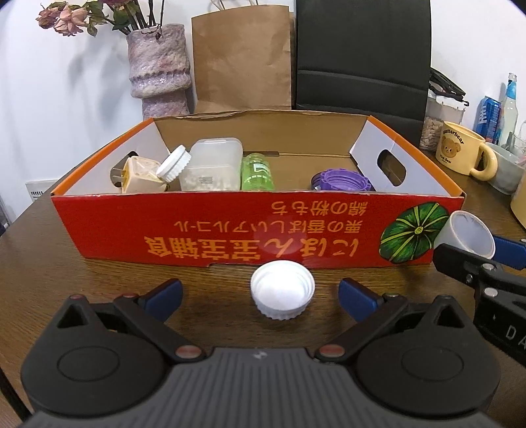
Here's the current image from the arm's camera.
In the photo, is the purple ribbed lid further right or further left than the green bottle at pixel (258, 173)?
right
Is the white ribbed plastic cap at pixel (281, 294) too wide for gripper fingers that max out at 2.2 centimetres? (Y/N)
Y
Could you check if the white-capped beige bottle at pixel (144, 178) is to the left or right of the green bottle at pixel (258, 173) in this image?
left
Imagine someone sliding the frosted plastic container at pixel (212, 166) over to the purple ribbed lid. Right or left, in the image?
right
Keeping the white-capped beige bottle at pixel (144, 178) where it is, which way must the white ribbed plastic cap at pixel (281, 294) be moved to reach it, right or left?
left
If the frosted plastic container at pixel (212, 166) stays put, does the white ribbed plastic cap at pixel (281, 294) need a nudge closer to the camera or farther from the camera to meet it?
farther
